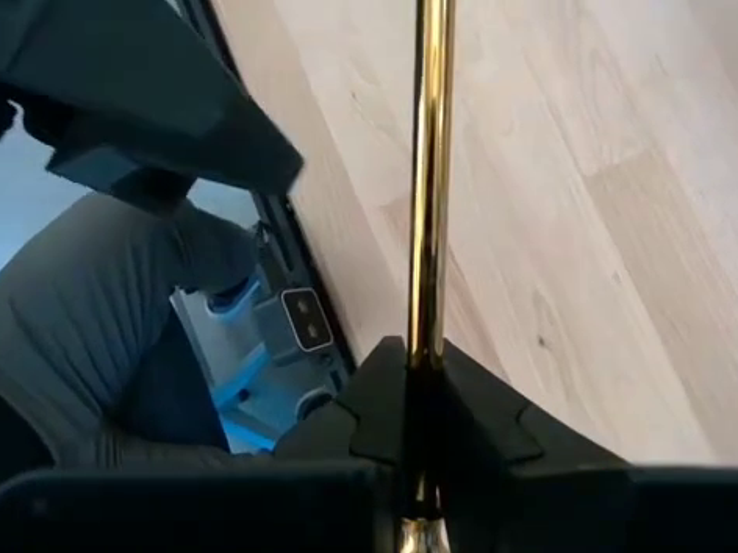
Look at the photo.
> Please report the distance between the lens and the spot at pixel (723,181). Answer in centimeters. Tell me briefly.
Close to 29.0 cm.
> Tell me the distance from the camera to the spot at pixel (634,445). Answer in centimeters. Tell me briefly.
Close to 30.6 cm.
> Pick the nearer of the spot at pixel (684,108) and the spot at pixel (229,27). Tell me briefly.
the spot at pixel (684,108)
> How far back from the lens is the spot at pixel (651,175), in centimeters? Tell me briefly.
Maybe 30.2 cm.
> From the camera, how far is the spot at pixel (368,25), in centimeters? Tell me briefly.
I'd say 36.1 cm.
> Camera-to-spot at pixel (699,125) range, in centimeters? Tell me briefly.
The spot at pixel (699,125) sits about 29.3 cm away.
